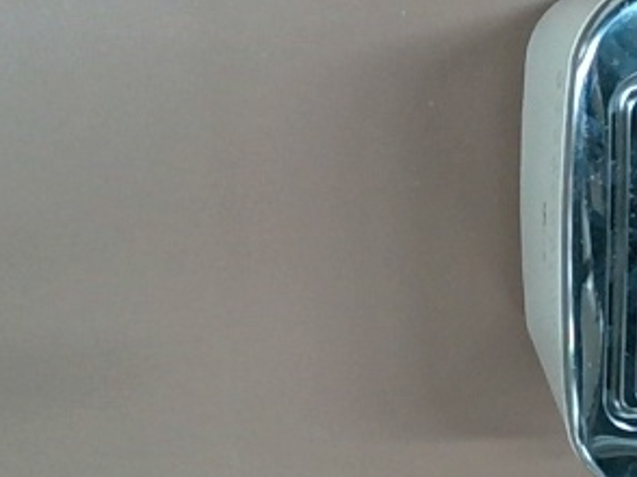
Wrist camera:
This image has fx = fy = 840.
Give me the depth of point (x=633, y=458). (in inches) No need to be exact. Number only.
15
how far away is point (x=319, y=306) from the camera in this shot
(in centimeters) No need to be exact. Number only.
57
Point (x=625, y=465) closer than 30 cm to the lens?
Nope
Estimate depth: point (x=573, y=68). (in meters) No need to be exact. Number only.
0.35
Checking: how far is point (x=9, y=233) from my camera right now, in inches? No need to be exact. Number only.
23
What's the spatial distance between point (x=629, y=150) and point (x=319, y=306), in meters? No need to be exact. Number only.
0.27
